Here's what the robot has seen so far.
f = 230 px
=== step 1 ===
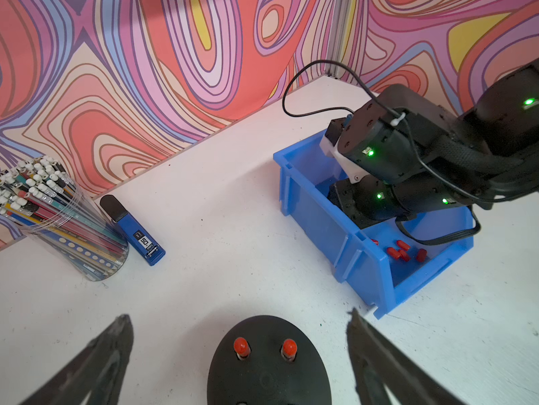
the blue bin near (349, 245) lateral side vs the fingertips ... right
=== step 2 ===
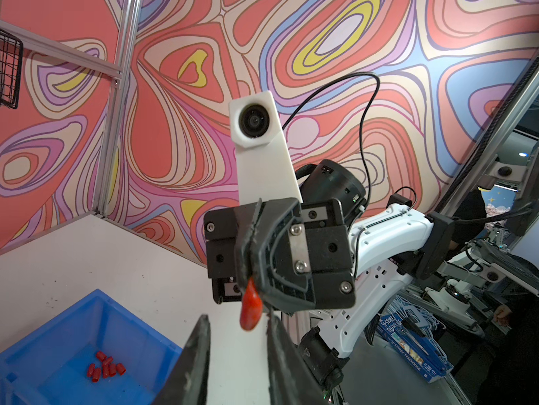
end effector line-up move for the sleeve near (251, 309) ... right: 0.5 centimetres, then up: 1.2 centimetres
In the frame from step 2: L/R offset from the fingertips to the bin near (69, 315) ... left: 26.7 centimetres
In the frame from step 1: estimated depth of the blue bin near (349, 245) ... 27.6 centimetres
